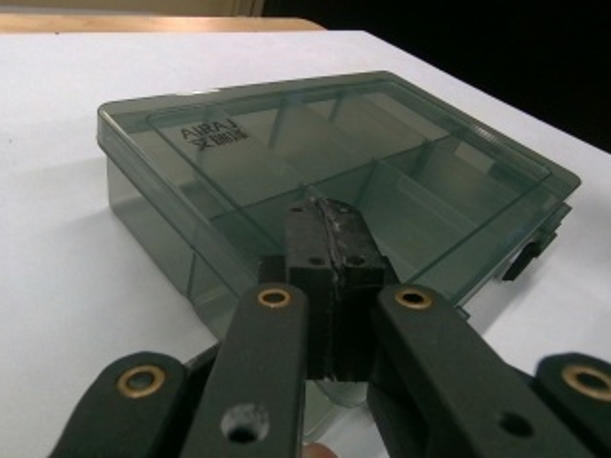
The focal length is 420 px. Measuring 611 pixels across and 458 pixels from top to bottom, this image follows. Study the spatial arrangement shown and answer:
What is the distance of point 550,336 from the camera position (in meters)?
0.200

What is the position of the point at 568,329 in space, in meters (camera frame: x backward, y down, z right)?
(-0.208, 0.048, 0.126)

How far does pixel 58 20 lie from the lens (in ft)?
1.193

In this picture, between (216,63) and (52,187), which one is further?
(216,63)

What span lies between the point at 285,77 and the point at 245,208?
0.255 m

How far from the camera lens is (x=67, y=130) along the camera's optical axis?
207 mm

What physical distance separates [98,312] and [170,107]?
0.083 meters

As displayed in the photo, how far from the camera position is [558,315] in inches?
8.40

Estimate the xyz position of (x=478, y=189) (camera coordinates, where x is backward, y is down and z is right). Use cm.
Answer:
(-20.4, -1.9, 8.2)

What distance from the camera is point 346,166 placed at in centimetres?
17.8

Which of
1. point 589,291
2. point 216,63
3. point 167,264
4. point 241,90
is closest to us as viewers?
point 167,264

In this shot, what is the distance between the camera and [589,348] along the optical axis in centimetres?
20.3

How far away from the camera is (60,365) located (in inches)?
4.72

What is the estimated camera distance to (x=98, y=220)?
6.60 inches

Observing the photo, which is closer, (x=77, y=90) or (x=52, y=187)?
(x=52, y=187)

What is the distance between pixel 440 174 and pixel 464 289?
0.101 metres

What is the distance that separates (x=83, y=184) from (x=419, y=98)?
0.200 m

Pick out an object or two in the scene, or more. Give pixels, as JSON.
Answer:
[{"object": "glossy lid", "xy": [272, 144]}]
